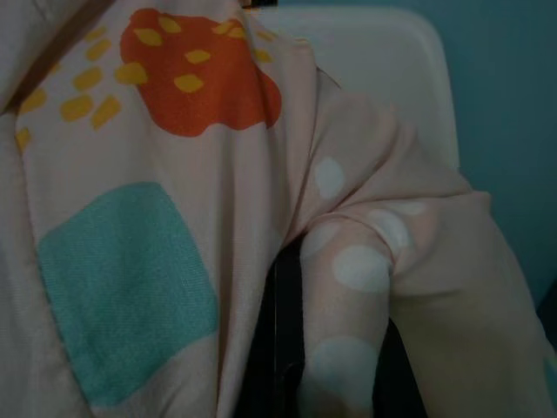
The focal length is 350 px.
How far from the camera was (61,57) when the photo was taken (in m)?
0.10

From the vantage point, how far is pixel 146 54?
99mm

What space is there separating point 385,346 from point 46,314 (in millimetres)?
66

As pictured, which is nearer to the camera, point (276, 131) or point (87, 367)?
point (87, 367)

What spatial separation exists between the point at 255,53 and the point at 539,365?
0.386 feet

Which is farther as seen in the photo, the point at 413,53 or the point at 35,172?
the point at 413,53

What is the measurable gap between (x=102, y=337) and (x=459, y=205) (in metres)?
0.09

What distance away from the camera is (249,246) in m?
0.07

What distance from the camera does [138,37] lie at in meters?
0.10

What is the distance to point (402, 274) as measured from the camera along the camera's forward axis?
3.43 inches

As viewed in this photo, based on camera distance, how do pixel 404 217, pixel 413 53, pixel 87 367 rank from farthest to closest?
1. pixel 413 53
2. pixel 404 217
3. pixel 87 367

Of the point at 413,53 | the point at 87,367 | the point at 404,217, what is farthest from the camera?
the point at 413,53

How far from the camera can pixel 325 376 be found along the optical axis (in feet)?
0.20

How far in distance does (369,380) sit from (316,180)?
0.06 meters

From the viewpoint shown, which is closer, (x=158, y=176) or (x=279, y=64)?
(x=158, y=176)

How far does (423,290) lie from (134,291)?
72 millimetres

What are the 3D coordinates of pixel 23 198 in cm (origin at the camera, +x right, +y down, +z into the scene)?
(-5.4, -0.1, 7.5)

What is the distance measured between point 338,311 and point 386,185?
2.05 inches

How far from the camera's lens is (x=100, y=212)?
2.92 inches

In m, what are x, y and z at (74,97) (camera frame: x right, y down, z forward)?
(-0.054, -0.028, 0.093)

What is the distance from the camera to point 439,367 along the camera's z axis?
0.325ft

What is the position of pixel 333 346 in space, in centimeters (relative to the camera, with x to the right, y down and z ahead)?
(1.0, 2.5, 6.1)

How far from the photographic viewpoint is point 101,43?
0.330ft
